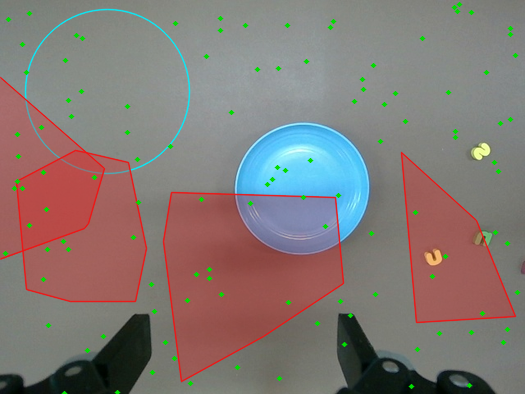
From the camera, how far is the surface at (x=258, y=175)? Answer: About 477 mm.
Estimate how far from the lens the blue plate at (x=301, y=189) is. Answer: About 486 mm.
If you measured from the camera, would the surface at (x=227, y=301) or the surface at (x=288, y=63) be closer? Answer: The surface at (x=288, y=63).
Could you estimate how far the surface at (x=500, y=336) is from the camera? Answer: About 543 mm.
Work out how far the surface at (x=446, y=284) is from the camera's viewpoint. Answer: About 525 mm.
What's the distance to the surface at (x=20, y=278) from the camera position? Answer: About 512 mm.
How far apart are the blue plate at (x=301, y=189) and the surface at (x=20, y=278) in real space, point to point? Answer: About 477 mm.
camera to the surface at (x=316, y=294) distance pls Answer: About 525 mm.
